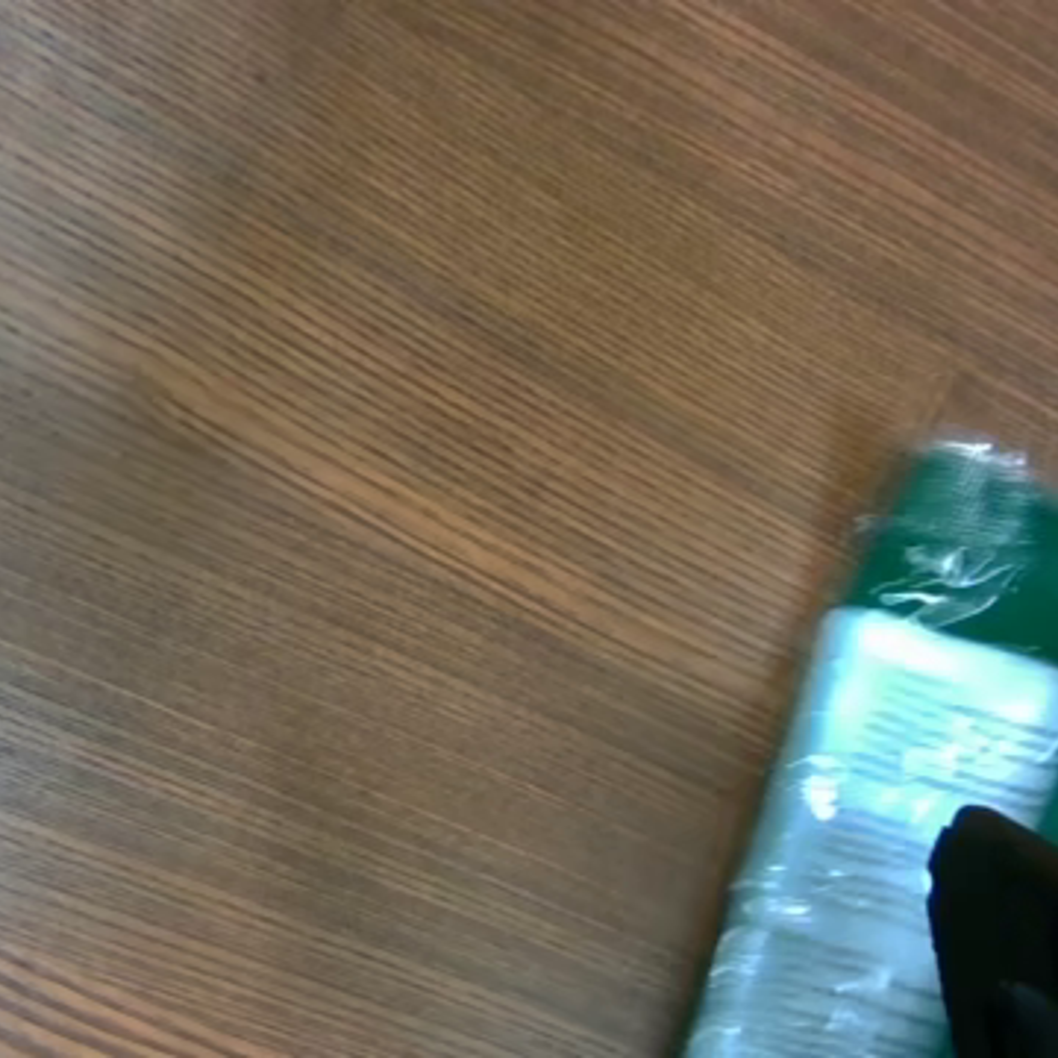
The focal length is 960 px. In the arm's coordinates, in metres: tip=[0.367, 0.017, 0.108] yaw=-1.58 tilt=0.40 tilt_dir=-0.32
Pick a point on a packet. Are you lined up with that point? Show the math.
Packet: at (1024, 768)
Where the gripper would land: (364, 639)
Error right in the image ≈ 0.159 m
Error up in the image ≈ -0.033 m
Image right, in the arm's axes = (cos(yaw), sin(yaw)) = (cos(-1.58), sin(-1.58)) = (-0.009, -1.000)
Image up, in the arm's axes = (-sin(yaw), cos(yaw)) = (1.000, -0.009)
Move = error right · image right + error up · image up = 0.159 · (-0.009, -1.000) + (-0.033) · (1.000, -0.009) = (-0.034, -0.159) m
Goal = tip + move = (0.367, 0.017) + (-0.034, -0.159) = (0.333, -0.142) m
Distance to move = √((-0.034)² + (-0.159)²) = 0.163 m
Lined up (within 0.02 m)? 0.163 ≥ 0.02, so no
